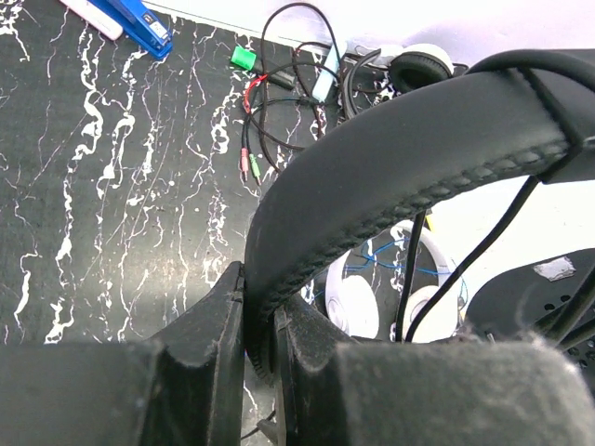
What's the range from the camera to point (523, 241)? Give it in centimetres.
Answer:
It's roughly 60.9 centimetres from the lens.
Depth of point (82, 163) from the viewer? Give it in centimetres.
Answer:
About 48.7 centimetres from the camera.
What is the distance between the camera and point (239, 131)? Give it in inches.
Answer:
I'd estimate 23.0 inches.
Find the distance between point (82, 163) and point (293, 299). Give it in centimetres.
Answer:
Estimated: 47.8 centimetres.
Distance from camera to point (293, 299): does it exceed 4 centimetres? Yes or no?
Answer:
yes
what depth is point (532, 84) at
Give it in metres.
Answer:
Roughly 0.085 metres.
